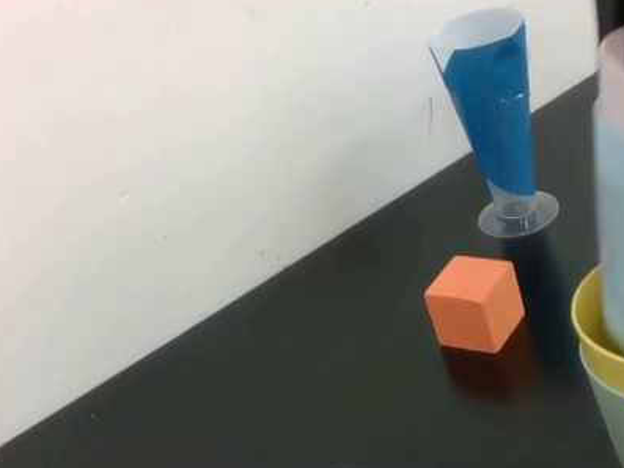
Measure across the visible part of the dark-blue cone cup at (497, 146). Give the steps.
True size ≈ 13.4 cm
Opposite edges: (473, 13), (514, 234)
Size in pixels = √((514 − 473)² + (234 − 13)²) = 225 px
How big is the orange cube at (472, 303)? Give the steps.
True size ≈ 5.4 cm
Opposite edges: (425, 299), (524, 309)
Size in pixels = √((524 − 425)² + (309 − 299)²) = 100 px
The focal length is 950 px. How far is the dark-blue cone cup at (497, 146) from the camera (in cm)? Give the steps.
Distance = focal length × true size / size in pixels = 950 × 13.4 / 225 = 56.6 cm
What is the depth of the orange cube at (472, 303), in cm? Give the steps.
Distance = focal length × true size / size in pixels = 950 × 5.4 / 100 = 51.3 cm
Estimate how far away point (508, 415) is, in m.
0.460
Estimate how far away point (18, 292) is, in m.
0.545
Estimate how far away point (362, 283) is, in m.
0.601
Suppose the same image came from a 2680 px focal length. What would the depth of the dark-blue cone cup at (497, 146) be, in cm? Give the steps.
Distance = focal length × true size / size in pixels = 2680 × 13.4 / 225 = 159.6 cm
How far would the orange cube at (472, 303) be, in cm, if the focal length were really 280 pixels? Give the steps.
Distance = focal length × true size / size in pixels = 280 × 5.4 / 100 = 15.1 cm
